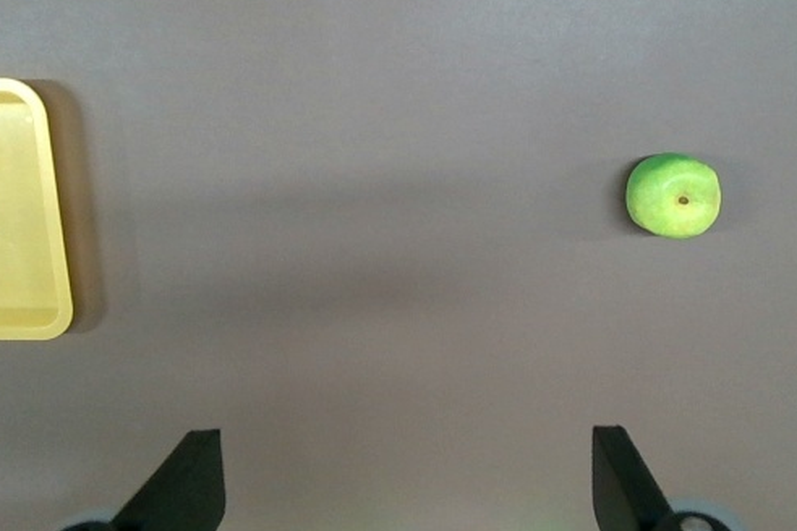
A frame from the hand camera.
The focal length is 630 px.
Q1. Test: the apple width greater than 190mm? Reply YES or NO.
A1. NO

